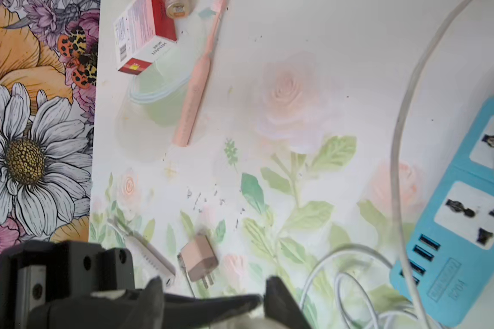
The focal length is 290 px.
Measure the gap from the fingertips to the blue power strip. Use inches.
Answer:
8.7 inches.
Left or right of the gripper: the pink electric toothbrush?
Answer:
Left.
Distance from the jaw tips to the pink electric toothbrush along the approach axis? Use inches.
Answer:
14.4 inches.
